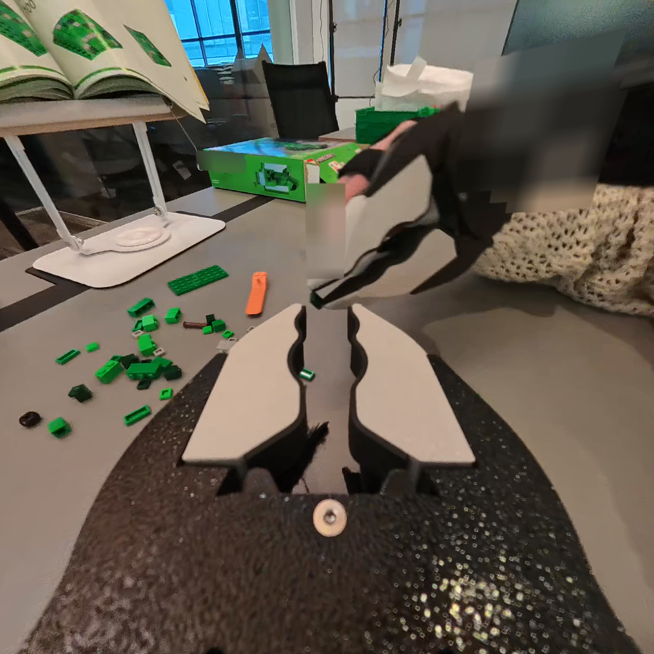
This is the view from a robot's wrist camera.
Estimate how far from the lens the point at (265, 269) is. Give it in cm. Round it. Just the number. 36
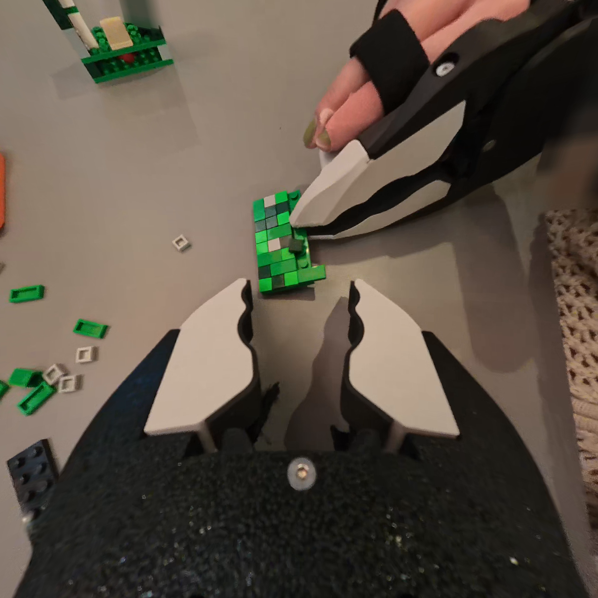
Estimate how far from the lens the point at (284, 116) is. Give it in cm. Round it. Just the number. 20
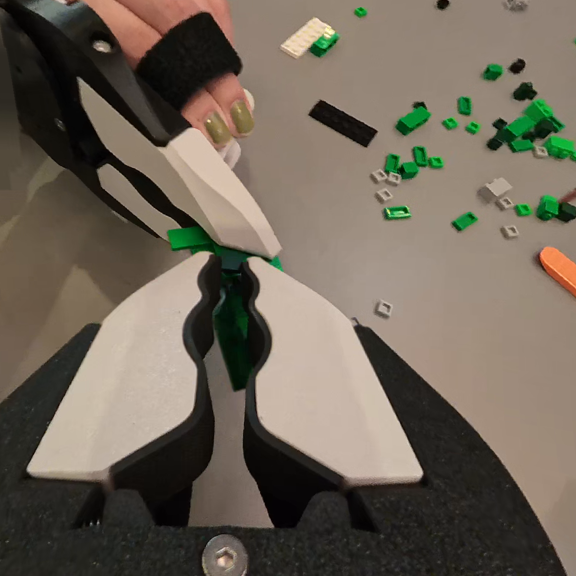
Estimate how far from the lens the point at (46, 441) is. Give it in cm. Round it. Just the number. 6
